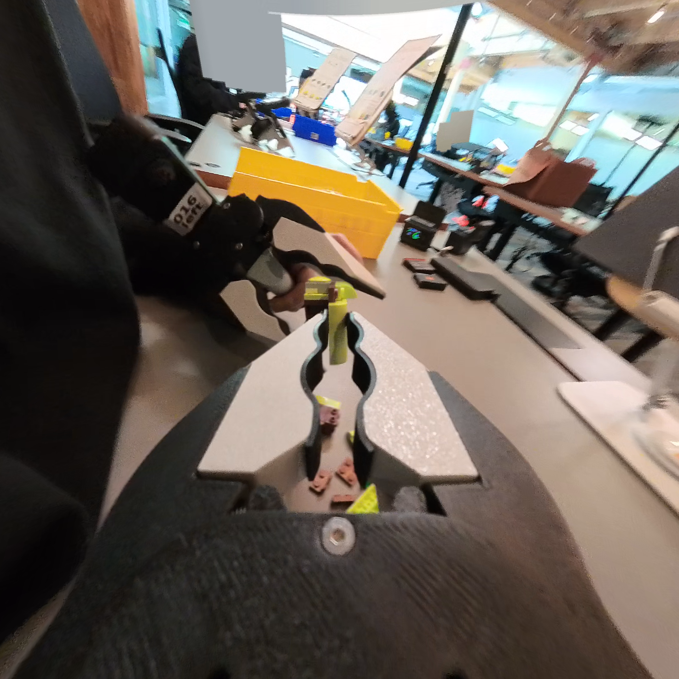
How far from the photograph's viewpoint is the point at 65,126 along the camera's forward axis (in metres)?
0.19

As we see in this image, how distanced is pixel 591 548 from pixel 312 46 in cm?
653.3

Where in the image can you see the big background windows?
[551, 110]

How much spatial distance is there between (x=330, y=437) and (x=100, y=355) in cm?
18.3

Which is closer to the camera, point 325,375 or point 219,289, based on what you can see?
point 219,289

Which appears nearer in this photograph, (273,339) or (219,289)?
(273,339)

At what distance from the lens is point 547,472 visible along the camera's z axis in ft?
0.88

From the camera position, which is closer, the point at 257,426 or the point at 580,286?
the point at 257,426

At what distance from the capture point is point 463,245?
0.70m

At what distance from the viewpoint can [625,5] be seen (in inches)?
161.84

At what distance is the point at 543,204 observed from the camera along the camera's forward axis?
1991 mm

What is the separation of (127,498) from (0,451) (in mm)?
139

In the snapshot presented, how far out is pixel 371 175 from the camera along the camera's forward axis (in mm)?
1242

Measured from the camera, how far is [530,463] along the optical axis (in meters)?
0.27

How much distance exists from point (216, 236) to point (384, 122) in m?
4.93

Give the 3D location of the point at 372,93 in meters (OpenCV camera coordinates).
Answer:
(0.137, -1.021, 1.184)

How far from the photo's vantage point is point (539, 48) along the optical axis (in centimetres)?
487.5

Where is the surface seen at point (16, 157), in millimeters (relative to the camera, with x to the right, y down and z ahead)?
(-175, -99, 155)
